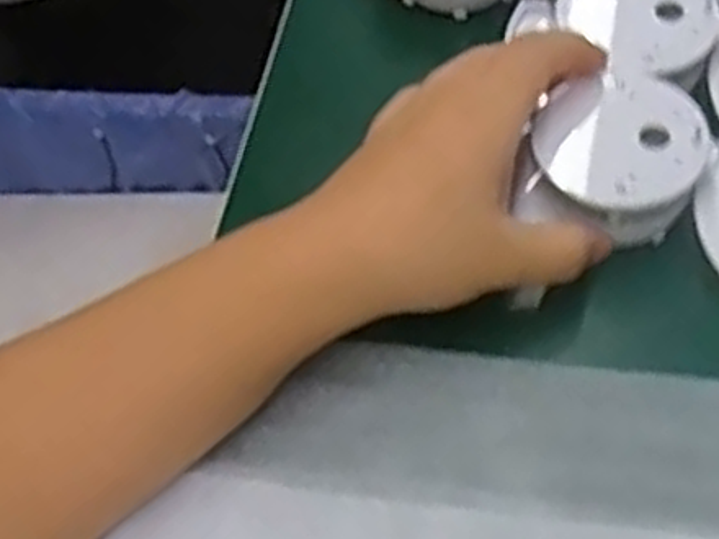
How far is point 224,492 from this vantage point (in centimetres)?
37.5

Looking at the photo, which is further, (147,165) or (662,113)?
(147,165)

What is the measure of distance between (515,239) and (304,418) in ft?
0.32

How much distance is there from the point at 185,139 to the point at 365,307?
36.6 cm

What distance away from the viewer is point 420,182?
1.257ft

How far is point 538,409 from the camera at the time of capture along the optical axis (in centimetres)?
39.6

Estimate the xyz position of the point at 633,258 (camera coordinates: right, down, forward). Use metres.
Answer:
(0.104, -0.004, 0.426)

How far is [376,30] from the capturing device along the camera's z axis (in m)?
0.51

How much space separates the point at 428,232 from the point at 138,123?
0.38 m

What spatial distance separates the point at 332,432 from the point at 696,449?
0.411 ft

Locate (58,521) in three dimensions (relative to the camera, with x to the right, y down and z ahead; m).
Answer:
(-0.099, 0.083, 0.372)

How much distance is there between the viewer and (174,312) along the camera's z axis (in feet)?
1.22

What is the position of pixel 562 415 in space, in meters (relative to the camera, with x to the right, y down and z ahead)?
(0.072, 0.051, 0.394)

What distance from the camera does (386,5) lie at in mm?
519

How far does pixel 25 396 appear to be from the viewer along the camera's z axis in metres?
0.36

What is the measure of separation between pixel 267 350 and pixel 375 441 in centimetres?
4.9

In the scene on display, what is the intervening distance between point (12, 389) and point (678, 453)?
0.22 m

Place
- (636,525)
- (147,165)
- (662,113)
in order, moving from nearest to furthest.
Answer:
1. (636,525)
2. (662,113)
3. (147,165)

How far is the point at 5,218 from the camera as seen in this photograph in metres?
0.76

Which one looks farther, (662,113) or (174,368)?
(662,113)

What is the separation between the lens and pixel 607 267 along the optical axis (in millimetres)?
427

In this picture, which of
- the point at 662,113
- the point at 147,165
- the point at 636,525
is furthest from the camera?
the point at 147,165

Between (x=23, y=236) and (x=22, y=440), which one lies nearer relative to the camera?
(x=22, y=440)
